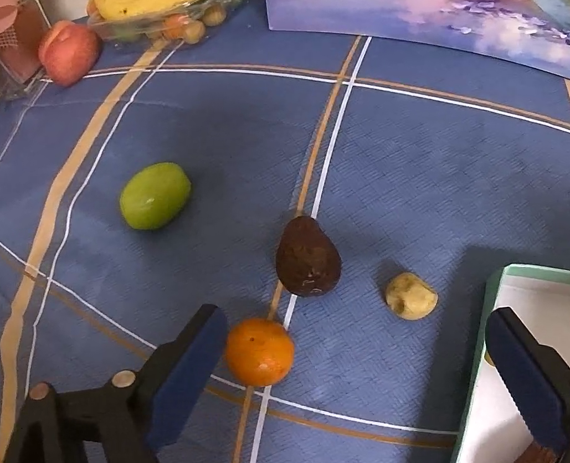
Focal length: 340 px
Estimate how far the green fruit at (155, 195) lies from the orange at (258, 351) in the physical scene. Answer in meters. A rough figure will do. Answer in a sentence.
The actual distance between the orange at (258, 351) and the green fruit at (155, 195) is close to 0.11 m.

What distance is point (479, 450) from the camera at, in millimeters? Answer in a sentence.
The camera sees point (479, 450) at a depth of 132 mm.

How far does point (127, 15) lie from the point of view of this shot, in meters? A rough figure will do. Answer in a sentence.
The distance from the camera to point (127, 15) is 0.28 m.

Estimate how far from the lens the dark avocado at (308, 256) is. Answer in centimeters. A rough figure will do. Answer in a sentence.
The dark avocado at (308, 256) has a depth from the camera of 17 cm.

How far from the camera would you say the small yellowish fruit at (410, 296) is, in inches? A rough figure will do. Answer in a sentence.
The estimated depth of the small yellowish fruit at (410, 296) from the camera is 6 in.

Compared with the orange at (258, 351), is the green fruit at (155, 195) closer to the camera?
No

